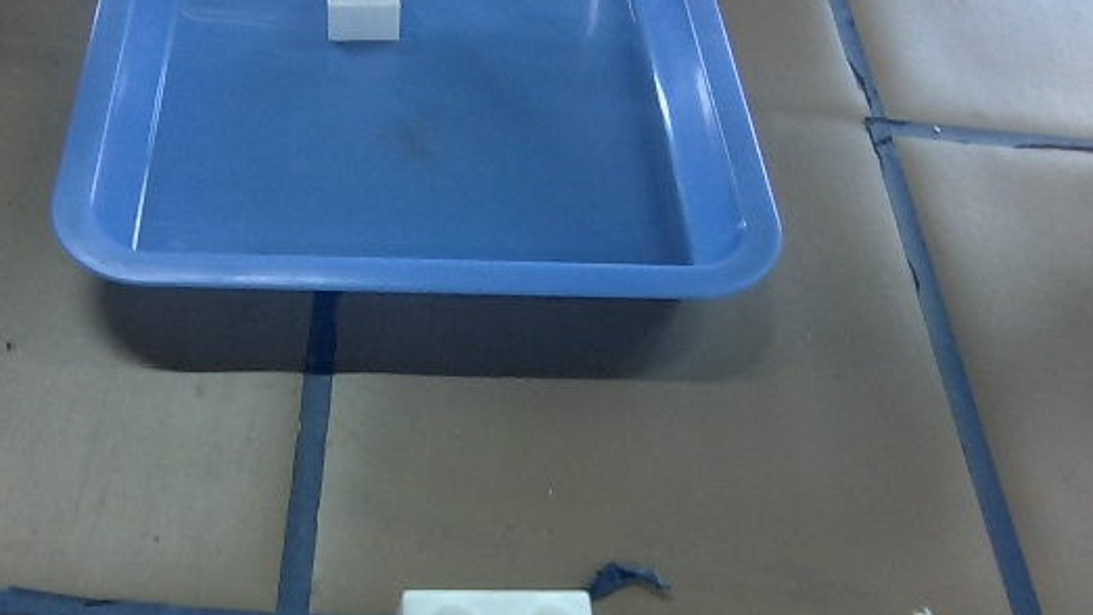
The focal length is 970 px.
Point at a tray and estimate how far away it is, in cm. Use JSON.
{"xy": [427, 268], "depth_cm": 33.5}
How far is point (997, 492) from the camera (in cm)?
34.1
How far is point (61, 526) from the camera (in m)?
0.310
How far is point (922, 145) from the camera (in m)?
0.436
